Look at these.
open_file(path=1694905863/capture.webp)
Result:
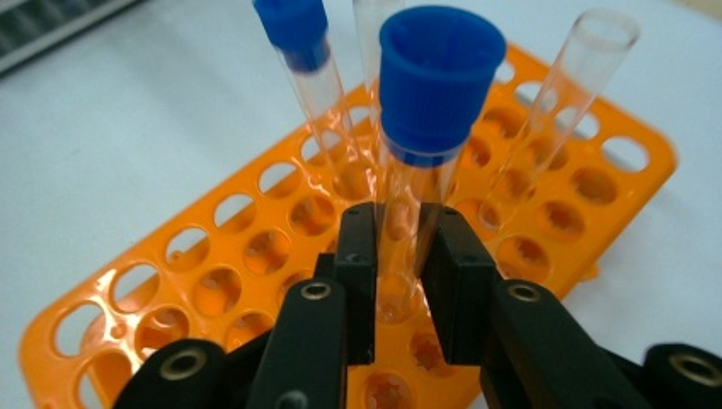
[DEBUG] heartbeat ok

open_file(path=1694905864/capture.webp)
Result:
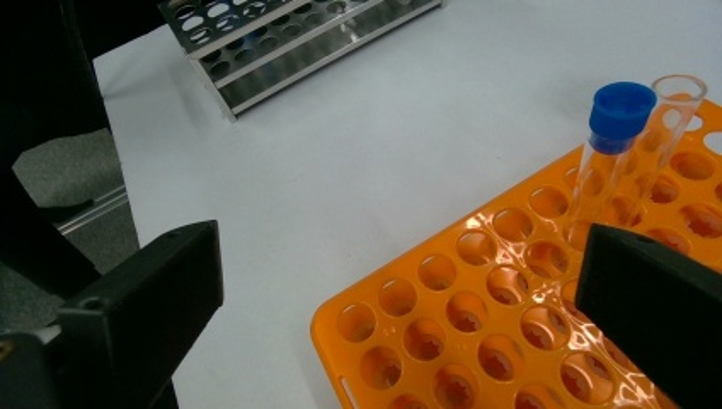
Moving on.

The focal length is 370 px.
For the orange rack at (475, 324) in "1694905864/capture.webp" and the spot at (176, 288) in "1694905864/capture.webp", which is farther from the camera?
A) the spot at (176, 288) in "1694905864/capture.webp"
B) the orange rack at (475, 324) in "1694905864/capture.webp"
B) the orange rack at (475, 324) in "1694905864/capture.webp"

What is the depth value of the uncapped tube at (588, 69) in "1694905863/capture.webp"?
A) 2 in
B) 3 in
B) 3 in

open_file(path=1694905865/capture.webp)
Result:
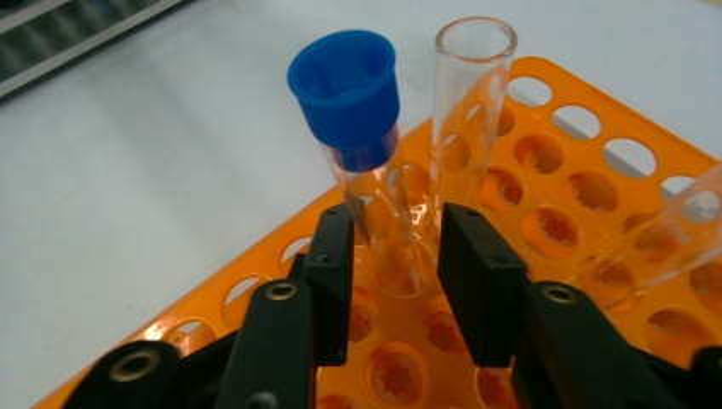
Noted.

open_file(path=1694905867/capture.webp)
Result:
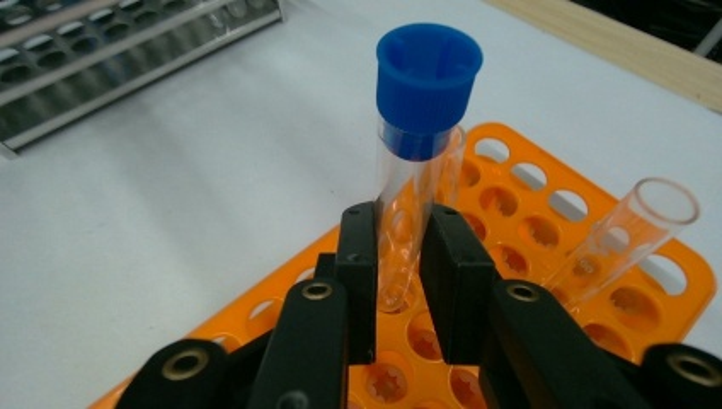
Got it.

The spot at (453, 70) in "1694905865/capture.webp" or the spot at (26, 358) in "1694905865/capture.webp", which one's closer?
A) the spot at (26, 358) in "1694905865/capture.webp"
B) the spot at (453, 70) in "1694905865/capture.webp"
B) the spot at (453, 70) in "1694905865/capture.webp"

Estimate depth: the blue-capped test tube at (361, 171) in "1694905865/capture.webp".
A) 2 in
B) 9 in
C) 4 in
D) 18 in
A) 2 in

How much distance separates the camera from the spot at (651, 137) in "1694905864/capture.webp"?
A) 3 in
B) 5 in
B) 5 in

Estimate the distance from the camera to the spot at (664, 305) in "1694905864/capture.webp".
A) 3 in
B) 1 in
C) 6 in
A) 3 in

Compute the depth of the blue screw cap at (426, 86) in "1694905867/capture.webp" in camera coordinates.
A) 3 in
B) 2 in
B) 2 in

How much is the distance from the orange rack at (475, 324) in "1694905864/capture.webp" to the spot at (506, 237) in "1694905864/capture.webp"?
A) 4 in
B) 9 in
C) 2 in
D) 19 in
C) 2 in

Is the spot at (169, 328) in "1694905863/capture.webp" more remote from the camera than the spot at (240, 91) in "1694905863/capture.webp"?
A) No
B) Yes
A) No

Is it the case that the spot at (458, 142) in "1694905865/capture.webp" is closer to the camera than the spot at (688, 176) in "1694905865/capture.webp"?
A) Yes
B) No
A) Yes

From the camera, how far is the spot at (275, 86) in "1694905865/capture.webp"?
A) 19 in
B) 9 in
B) 9 in

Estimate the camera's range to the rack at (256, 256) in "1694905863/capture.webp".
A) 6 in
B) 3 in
A) 6 in

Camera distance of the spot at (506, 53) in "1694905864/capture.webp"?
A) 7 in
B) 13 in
B) 13 in

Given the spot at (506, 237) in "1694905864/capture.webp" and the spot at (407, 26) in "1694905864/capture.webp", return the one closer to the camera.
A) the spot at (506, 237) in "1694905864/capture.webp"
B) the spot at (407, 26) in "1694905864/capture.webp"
A) the spot at (506, 237) in "1694905864/capture.webp"

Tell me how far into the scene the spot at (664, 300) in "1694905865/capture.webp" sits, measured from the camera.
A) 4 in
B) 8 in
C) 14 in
A) 4 in

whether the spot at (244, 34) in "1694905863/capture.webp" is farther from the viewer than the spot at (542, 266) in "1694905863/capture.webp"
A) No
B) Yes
B) Yes

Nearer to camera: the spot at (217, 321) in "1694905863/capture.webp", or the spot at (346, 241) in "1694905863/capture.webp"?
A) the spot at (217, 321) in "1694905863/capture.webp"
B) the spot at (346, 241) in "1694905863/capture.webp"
B) the spot at (346, 241) in "1694905863/capture.webp"

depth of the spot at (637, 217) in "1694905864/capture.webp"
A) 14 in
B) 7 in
B) 7 in

